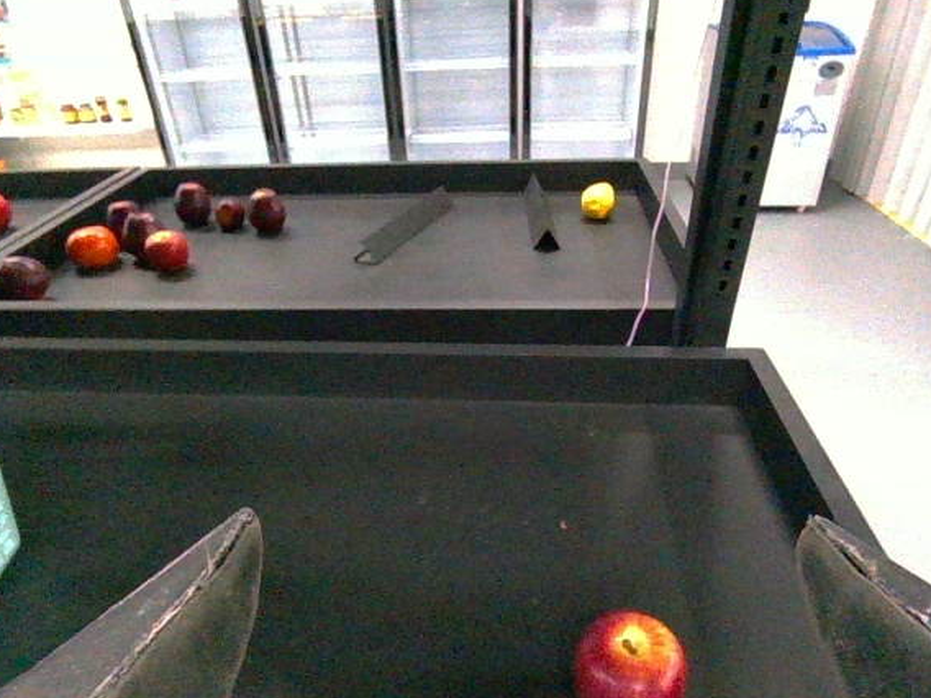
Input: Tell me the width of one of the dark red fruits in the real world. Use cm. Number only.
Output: 8.1
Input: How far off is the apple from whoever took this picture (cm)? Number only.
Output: 44.1
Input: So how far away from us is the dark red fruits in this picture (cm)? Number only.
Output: 116.6
